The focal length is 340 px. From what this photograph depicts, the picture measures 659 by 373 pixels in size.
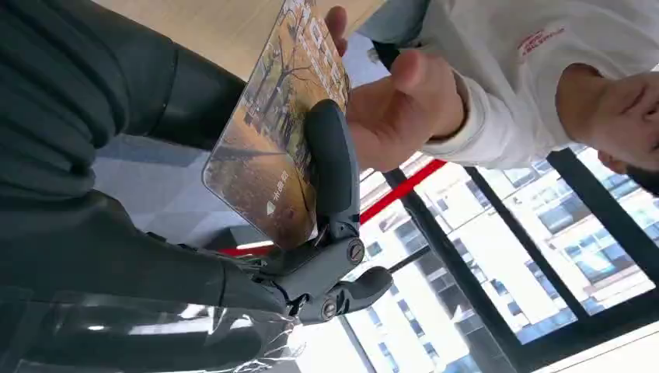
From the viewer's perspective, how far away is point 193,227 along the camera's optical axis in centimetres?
295.5

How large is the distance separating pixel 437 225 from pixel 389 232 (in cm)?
60.9

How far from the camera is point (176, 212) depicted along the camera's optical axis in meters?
2.563

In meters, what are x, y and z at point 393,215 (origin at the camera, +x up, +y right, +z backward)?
(-0.305, 0.722, -3.863)

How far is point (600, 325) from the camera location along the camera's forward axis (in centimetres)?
256.0

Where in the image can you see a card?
[272, 131]

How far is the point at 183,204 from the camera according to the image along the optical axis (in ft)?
8.263

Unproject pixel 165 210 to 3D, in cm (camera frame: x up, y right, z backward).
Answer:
(-16.1, -120.6, -245.3)

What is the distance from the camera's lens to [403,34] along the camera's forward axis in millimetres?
811

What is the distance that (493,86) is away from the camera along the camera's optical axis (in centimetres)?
68.5

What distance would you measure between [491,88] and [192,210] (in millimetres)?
2467

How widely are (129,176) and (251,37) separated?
5.812ft

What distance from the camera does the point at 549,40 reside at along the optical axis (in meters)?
0.647

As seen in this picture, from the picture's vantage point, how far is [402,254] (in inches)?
147.42

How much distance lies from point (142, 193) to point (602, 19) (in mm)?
2281
